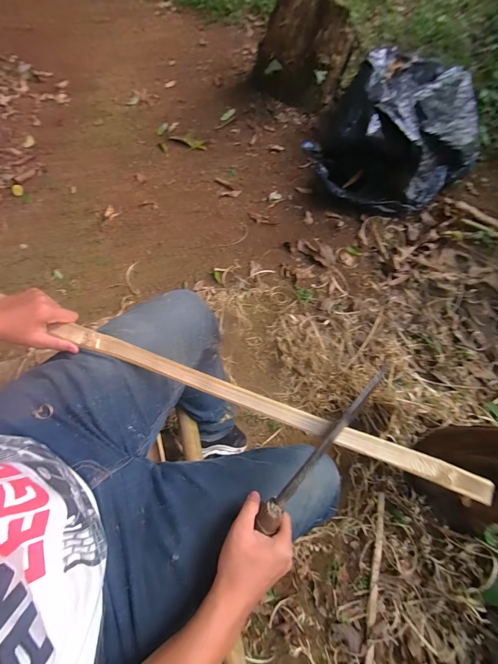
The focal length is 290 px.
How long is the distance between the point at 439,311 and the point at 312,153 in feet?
3.220

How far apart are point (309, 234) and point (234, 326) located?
561 millimetres

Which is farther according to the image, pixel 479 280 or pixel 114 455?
pixel 479 280

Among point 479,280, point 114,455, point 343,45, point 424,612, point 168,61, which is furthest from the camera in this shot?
point 168,61

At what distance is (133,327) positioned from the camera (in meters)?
0.472

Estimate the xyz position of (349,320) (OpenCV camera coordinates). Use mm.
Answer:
(377, -42, 1077)

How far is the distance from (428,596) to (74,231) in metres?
1.805

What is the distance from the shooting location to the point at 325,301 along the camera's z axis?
1.138m

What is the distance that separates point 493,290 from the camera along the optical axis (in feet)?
3.787

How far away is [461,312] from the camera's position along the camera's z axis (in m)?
1.134

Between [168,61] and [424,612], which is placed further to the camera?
[168,61]

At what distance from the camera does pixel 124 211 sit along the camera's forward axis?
129.2 cm

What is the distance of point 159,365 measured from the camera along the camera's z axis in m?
0.429

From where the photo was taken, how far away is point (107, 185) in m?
1.356

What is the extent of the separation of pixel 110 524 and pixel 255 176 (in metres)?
1.441

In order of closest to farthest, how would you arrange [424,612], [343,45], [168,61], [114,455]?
[114,455], [424,612], [343,45], [168,61]

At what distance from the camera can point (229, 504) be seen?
0.411m

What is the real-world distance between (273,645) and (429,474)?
0.803 m

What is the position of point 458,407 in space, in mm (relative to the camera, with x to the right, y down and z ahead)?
(639, 231, 874)

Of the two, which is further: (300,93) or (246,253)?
(300,93)

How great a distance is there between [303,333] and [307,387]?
203 millimetres

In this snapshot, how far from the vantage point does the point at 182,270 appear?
1.191 m

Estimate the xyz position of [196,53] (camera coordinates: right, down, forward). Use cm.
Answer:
(-34.1, -180.4, 185.7)
